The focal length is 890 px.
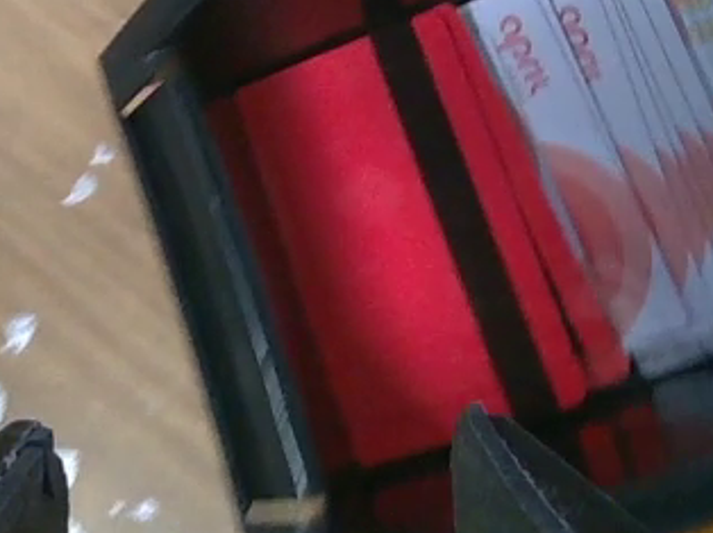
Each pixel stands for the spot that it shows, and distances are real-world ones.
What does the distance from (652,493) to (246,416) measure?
0.077 m

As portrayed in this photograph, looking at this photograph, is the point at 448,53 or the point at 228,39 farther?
the point at 448,53

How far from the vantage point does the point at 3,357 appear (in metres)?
0.220

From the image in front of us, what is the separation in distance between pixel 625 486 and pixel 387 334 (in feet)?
0.243

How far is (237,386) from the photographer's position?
0.598 feet

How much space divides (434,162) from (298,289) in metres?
0.044

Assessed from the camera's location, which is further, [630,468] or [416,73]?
[416,73]

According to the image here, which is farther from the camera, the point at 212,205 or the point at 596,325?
the point at 596,325

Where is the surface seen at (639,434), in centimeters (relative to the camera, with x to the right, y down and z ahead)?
(5.1, 3.0, 17.4)

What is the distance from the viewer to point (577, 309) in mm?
207

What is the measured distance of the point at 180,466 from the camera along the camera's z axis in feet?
0.720

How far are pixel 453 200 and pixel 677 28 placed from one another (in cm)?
6.9

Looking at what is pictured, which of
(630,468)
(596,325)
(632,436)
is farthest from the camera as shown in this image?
(596,325)

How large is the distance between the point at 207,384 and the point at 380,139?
70 mm

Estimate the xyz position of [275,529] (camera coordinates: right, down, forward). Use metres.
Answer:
(-0.016, 0.050, 0.177)

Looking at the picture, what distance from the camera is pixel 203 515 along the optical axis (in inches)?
8.62

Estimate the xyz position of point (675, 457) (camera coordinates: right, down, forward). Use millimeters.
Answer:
(51, 30, 153)

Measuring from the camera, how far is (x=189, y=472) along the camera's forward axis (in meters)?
0.219

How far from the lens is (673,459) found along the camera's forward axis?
6.00 inches

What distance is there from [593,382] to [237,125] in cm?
10.0

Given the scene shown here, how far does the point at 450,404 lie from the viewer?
8.15 inches

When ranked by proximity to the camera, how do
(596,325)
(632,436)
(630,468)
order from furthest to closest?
(596,325)
(632,436)
(630,468)

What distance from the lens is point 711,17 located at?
0.216 metres
